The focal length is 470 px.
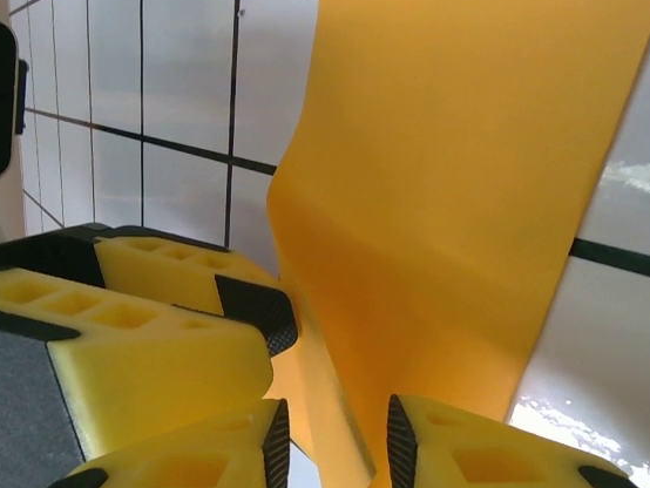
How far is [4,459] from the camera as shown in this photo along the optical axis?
0.087m

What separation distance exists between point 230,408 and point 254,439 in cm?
2.6

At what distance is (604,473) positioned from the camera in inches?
2.36

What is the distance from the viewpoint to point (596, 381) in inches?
3.69

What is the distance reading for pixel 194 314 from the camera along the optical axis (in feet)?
0.330

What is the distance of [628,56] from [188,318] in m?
0.099

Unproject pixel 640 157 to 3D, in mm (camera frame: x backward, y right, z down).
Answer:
(-85, 58, -16)

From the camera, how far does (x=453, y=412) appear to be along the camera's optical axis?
0.079m

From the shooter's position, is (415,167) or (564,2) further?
(415,167)

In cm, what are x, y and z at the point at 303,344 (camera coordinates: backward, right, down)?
(-16.4, -0.8, 3.6)

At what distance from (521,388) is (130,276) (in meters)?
0.107

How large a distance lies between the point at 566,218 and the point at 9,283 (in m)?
0.119

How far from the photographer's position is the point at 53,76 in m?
0.406

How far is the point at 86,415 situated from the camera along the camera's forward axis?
8.1cm

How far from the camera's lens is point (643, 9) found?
82mm

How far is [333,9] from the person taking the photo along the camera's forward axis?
14.0 cm

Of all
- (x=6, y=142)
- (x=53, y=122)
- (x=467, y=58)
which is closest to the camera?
(x=467, y=58)

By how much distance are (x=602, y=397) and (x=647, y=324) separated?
18 mm

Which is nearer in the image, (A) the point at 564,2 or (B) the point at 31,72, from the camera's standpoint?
(A) the point at 564,2

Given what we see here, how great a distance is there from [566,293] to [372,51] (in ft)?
0.269

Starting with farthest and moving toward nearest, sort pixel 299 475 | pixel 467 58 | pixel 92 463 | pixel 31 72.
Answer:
pixel 31 72 > pixel 299 475 > pixel 467 58 > pixel 92 463

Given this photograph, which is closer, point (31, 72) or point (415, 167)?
point (415, 167)

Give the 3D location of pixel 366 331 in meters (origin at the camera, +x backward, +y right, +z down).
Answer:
(-0.143, 0.013, 0.027)
